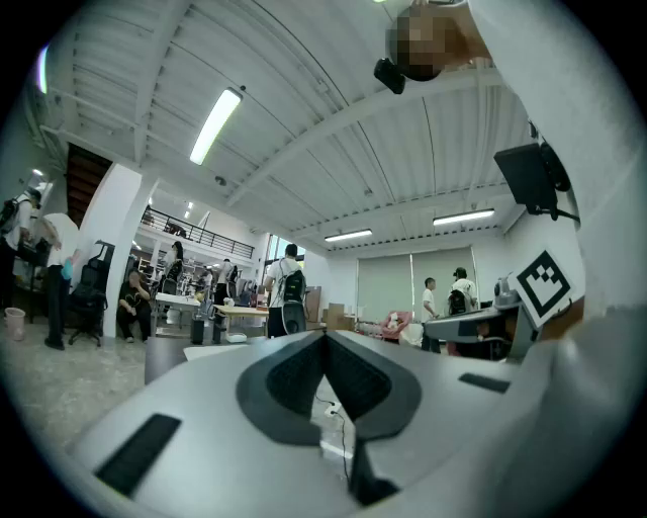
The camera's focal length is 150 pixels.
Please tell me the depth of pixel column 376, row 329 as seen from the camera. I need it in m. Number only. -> 3.10
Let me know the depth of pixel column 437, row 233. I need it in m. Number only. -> 3.05
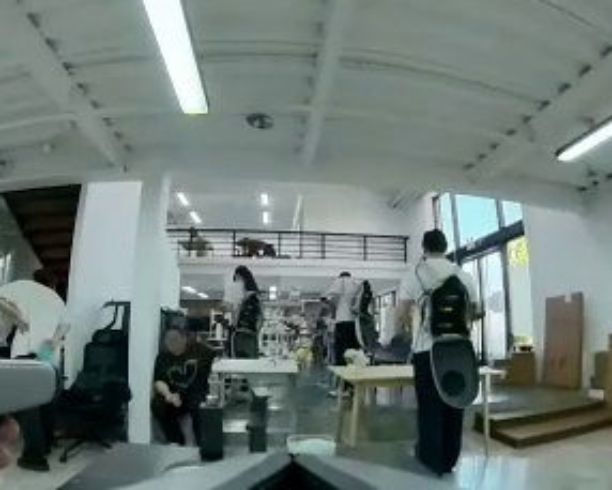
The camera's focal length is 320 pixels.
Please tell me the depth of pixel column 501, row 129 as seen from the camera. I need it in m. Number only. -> 2.43
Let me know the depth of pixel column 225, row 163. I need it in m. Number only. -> 2.87
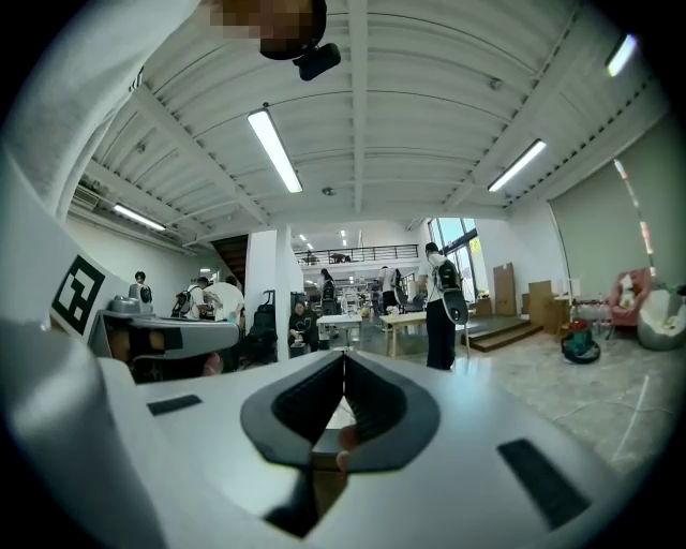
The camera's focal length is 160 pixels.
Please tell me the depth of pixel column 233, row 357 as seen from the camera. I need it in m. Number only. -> 1.85
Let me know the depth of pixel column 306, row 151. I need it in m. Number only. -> 1.55
